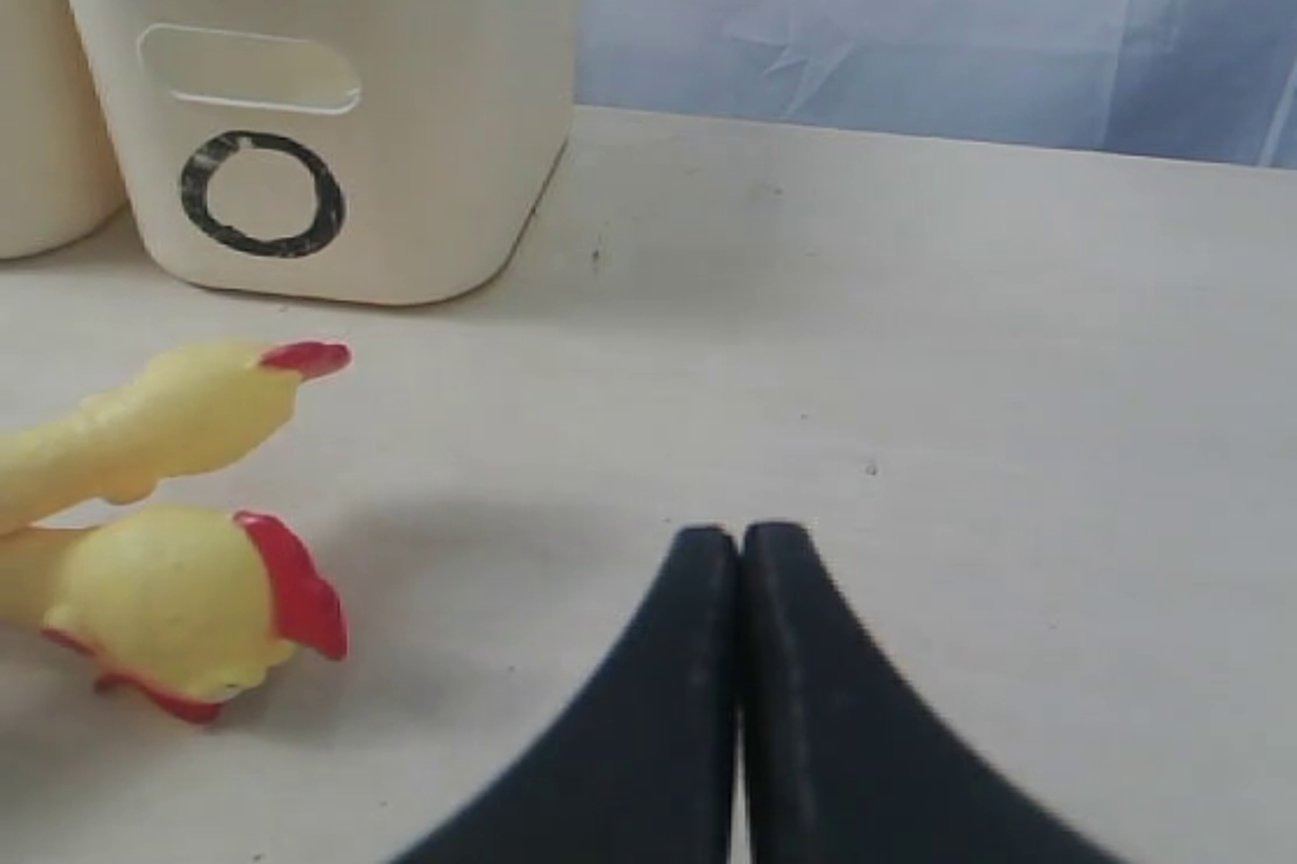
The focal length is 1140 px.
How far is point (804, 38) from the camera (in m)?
0.785
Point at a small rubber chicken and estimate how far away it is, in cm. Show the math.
Pixel: (182, 599)
Edge pixels: (174, 350), (174, 713)
Span in the image = 713 - 350 = 363 px
Physical span ≈ 9.9 cm
Depth = focal length · physical span / span in the image = 1140 · 9.9 / 363 = 31.1 cm
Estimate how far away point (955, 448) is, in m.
0.442
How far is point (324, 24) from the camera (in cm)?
39.8
